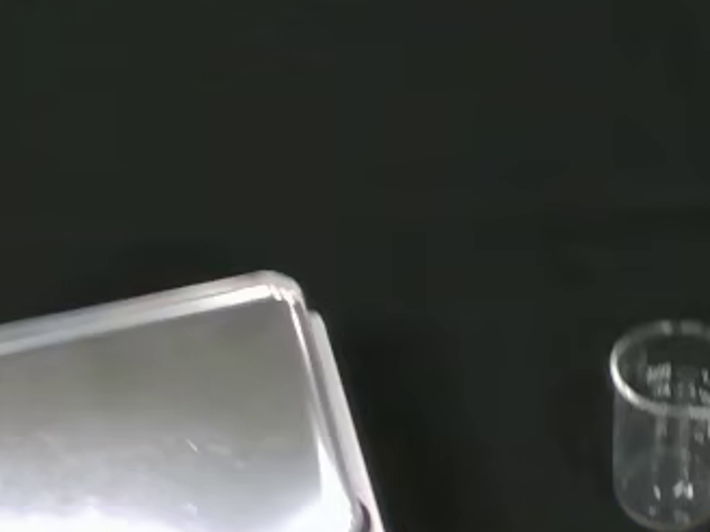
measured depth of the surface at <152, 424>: 53 cm
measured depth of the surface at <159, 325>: 57 cm
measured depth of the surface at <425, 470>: 59 cm
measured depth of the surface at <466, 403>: 62 cm
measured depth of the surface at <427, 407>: 62 cm
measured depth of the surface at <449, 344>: 65 cm
